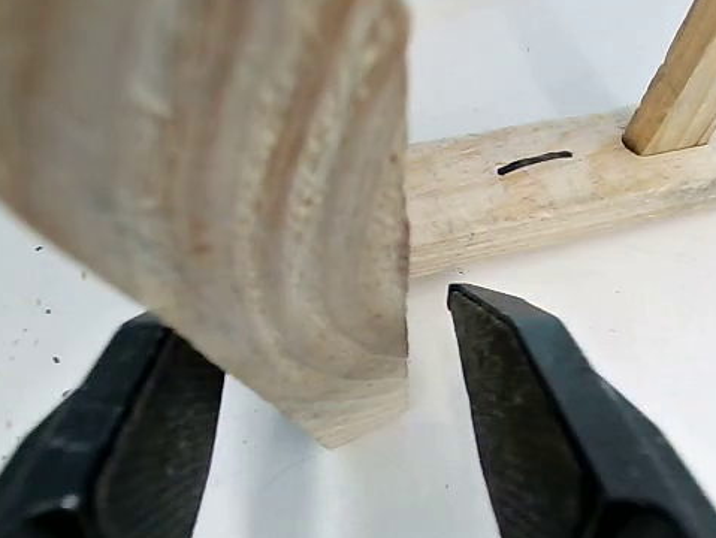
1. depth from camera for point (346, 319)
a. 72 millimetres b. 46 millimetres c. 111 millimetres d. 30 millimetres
a
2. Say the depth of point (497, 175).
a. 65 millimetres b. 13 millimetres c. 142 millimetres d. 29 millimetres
c
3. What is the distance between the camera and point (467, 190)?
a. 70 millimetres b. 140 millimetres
b
